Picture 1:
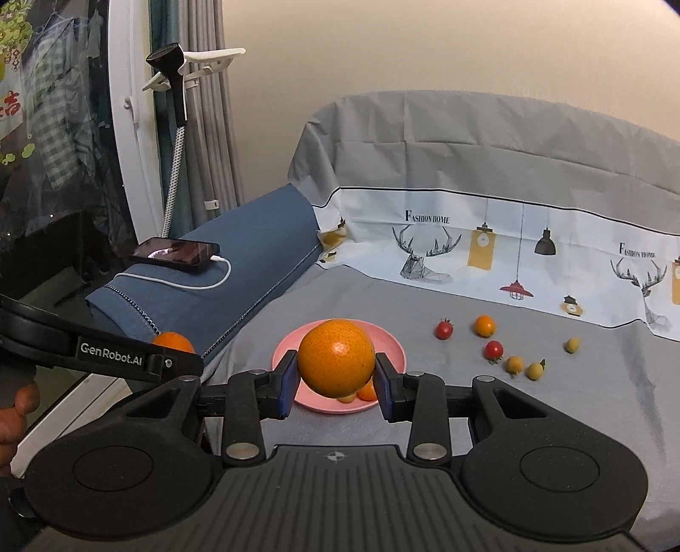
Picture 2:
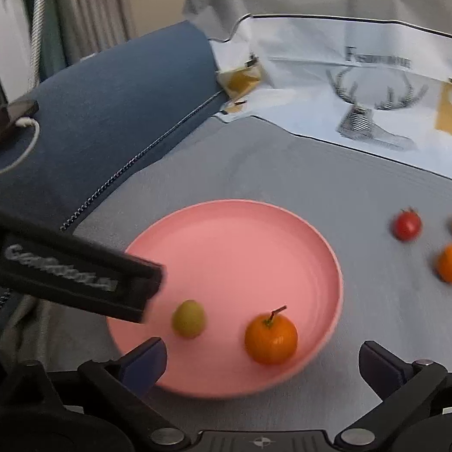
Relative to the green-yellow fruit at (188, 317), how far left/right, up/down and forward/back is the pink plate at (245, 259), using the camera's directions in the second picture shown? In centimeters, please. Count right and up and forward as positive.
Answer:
4.2, 4.7, 5.5
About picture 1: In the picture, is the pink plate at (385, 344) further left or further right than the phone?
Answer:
right
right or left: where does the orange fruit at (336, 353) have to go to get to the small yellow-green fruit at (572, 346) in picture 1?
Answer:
right
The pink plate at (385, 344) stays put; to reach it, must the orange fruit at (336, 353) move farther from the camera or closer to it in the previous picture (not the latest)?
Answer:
farther
